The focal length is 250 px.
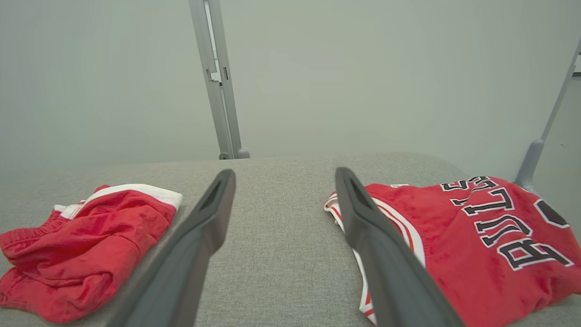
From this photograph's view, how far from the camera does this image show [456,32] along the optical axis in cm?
66.1

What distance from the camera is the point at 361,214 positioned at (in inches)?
3.32

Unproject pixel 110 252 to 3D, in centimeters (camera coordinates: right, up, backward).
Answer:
(-18.2, -9.0, -24.5)

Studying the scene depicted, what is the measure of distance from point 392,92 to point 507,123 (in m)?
0.37

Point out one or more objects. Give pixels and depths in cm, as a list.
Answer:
- shorts (80, 249): 25.8 cm
- jersey (482, 238): 26.3 cm

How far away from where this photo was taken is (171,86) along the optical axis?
2.348 feet

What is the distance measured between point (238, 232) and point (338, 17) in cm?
59.7

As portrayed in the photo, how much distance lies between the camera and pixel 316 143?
0.82 m

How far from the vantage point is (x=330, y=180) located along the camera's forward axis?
42.0 cm

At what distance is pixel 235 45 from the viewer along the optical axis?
67.7cm

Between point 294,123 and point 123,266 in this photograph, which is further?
point 294,123

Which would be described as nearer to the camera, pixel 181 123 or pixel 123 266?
pixel 123 266

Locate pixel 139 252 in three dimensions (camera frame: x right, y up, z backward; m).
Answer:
(-0.163, -0.096, -0.265)

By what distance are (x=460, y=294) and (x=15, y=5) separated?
43.86 inches

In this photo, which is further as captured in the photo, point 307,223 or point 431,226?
point 307,223

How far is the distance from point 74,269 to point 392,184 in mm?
416

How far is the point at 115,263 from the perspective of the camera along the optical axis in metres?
0.24

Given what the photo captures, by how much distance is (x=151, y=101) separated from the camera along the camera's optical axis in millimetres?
735
